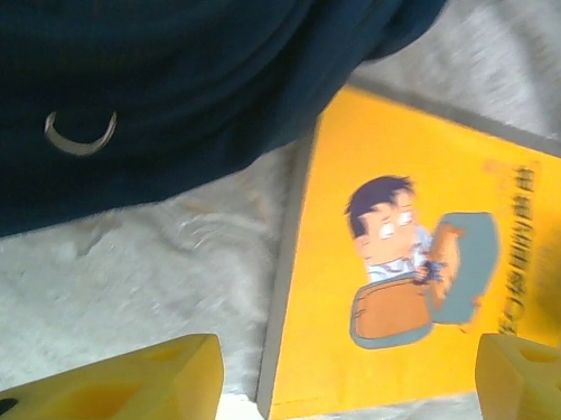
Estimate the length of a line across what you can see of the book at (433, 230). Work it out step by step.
True size ~ 16.3 cm
Edges: (386, 403), (466, 111)
Apparent size = sqrt((466 - 386)**2 + (403 - 111)**2) = 303 px
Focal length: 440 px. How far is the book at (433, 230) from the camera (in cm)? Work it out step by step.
Distance from the camera = focal length * true size / apparent size = 440 * 16.3 / 303 = 23.7 cm
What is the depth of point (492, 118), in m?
0.26
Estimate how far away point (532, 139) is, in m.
0.29
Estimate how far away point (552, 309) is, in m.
0.29
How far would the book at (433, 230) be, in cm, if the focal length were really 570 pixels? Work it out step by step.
Distance from the camera = focal length * true size / apparent size = 570 * 16.3 / 303 = 30.7 cm
